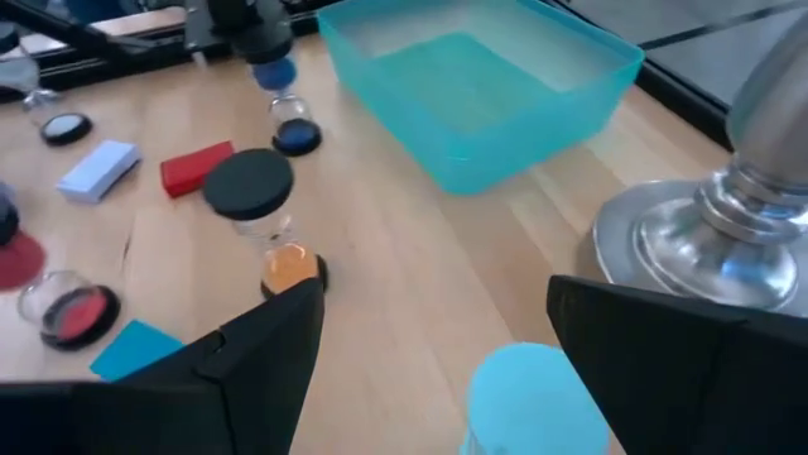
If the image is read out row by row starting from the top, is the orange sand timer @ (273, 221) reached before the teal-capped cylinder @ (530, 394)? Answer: Yes
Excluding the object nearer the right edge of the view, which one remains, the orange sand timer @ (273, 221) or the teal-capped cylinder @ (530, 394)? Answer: The orange sand timer
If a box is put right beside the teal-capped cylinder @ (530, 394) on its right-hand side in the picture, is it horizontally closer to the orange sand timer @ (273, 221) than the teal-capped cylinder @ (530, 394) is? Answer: No
